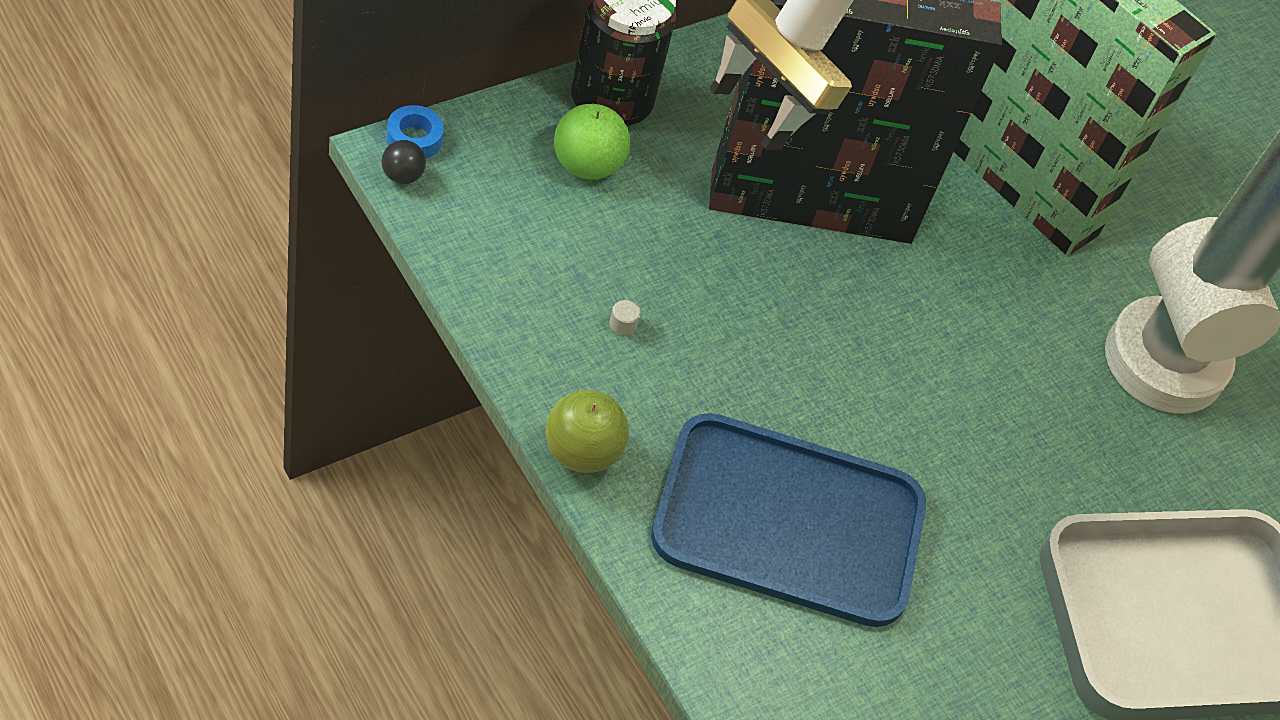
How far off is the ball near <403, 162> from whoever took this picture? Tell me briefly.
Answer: 1.80 m.
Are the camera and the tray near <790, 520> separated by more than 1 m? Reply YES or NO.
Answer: YES
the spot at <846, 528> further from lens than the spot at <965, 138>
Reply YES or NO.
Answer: NO
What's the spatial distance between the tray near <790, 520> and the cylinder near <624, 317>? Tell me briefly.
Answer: Estimated: 0.25 m.
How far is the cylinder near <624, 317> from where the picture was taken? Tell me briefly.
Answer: Roughly 1.75 m from the viewpoint.
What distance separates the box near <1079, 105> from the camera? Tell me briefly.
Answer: That's 1.81 m.
